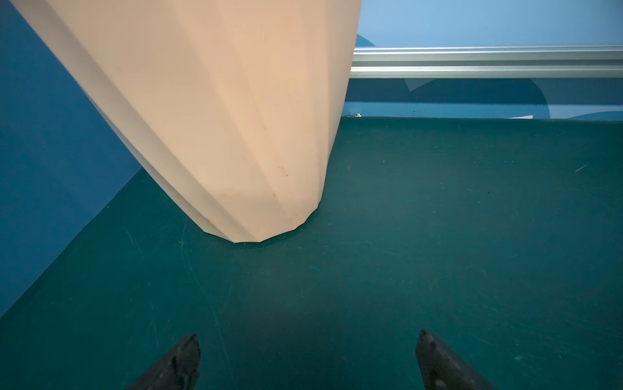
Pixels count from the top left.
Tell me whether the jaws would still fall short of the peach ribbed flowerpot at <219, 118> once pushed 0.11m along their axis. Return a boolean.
false
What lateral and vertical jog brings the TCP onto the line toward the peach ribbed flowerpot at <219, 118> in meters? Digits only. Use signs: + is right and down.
[-0.044, -0.074]
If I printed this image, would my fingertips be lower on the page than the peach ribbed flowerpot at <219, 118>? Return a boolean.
true
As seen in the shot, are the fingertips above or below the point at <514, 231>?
below
